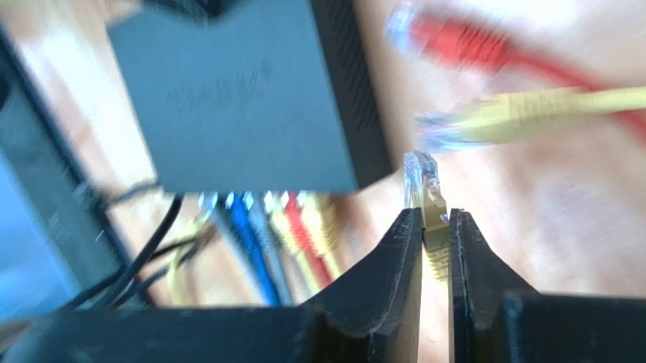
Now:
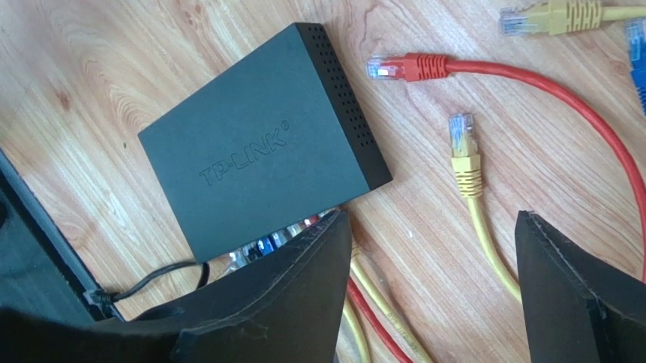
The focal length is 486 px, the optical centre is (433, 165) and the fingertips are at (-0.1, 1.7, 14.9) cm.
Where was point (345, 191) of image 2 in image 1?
[327, 178]
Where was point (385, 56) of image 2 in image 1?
[419, 9]
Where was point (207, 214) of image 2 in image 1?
[176, 145]
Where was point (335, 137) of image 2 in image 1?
[322, 107]
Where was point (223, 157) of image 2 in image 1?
[194, 85]
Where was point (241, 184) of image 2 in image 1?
[212, 124]
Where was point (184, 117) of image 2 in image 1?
[154, 26]
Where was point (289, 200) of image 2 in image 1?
[262, 162]
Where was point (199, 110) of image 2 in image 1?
[170, 23]
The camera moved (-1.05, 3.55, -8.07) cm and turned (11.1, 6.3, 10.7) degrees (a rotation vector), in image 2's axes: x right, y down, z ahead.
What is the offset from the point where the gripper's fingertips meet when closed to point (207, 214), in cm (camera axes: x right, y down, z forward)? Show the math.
Same point in image 1: (176, 145)
Lens distortion: small
Without the rotation = (176, 145) rotated by (-11.1, -6.3, -10.7) degrees = (107, 299)
Disparity in x = 107 - 207 = -100 px
Pixels from centre = 107 - 433 = -326 px
Depth = (focal length * move right - pixels from centre * move ahead) / disparity = (486 * (-1.05) - (-326) * (-8.07)) / (-100) = (-510.3 - 2630.82) / (-100) = -3141.12 / (-100) = 31.4 cm
Right of the camera = (x - centre x) * depth / focal length = (207 - 433) * 31.4 / 486 = -14.6 cm
Down from the camera = (y - centre y) * depth / focal length = (214 - 165) * 31.4 / 486 = 3.2 cm
Offset = (right, down, depth) - fingertips = (-14.6, 3.2, 31.4) - (-0.1, 1.7, 14.9) = (-14.5, 1.5, 16.5) cm
Is that point where the fingertips would close? no
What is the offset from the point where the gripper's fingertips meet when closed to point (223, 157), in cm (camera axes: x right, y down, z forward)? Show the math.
Same point in image 1: (194, 85)
Lens distortion: small
Without the rotation = (194, 85) rotated by (-11.1, -6.3, -10.7) degrees = (122, 231)
Disparity in x = 122 - 223 = -101 px
Pixels from centre = 122 - 433 = -311 px
Depth = (focal length * move right - pixels from centre * move ahead) / disparity = (486 * (-1.05) - (-311) * (-8.07)) / (-101) = (-510.3 - 2509.77) / (-101) = -3020.07 / (-101) = 29.9 cm
Right of the camera = (x - centre x) * depth / focal length = (223 - 433) * 29.9 / 486 = -12.9 cm
Down from the camera = (y - centre y) * depth / focal length = (157 - 165) * 29.9 / 486 = -0.5 cm
Offset = (right, down, depth) - fingertips = (-12.9, -0.5, 29.9) - (-0.1, 1.7, 14.9) = (-12.8, -2.2, 15.0) cm
Is that point where the fingertips would close? no
